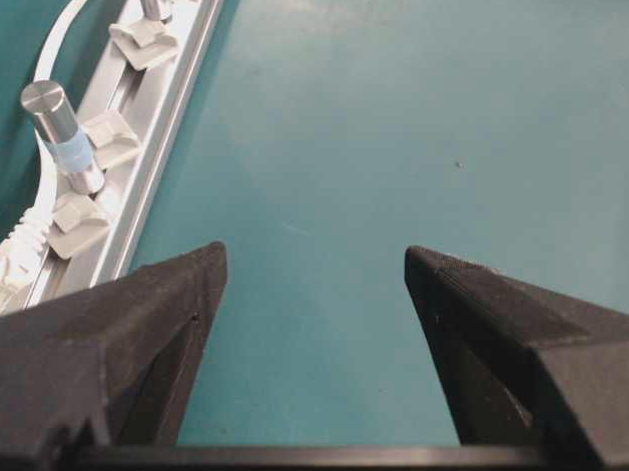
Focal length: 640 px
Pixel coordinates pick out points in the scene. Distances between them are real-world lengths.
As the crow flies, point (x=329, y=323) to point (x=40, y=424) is 158 mm.
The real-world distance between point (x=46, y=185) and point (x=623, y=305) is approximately 218 mm.
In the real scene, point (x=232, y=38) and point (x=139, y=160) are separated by 92 mm, point to point.
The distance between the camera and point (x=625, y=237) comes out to 262 mm.
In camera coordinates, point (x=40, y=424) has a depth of 86 mm.
